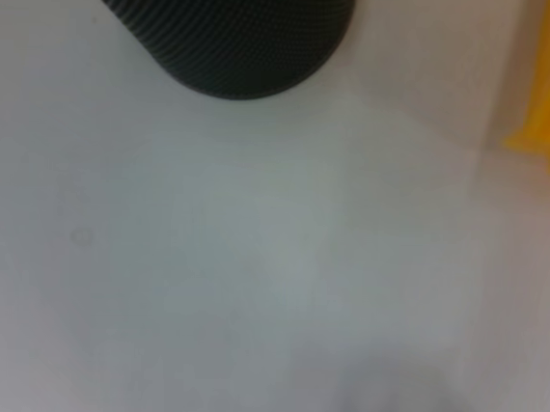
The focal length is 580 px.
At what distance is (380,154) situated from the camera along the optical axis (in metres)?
0.198

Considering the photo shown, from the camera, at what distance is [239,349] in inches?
7.72

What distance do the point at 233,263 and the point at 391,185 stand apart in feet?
0.195

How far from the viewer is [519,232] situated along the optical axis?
19.1 cm

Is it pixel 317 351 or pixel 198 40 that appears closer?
pixel 198 40

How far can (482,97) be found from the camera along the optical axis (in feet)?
0.643

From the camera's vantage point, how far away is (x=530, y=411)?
185 mm

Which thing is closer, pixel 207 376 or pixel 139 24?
pixel 139 24

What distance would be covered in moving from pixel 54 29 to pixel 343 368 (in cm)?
15.6

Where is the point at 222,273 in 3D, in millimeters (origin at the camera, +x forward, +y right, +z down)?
(199, -18, 23)

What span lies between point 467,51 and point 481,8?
0.016 metres

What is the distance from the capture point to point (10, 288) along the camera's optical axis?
0.206m

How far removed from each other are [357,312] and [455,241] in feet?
0.131

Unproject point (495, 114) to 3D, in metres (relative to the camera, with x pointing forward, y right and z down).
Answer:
(0.195, 0.073, -0.030)

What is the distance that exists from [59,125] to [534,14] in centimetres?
16.7

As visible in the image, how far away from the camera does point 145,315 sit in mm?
200

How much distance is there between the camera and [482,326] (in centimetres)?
18.9

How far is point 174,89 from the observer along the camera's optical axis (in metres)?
0.207

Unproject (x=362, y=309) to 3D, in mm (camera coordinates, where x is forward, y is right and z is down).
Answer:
(193, 29, 34)

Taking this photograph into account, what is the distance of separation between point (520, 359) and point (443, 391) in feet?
0.087

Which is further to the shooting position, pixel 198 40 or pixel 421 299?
pixel 421 299
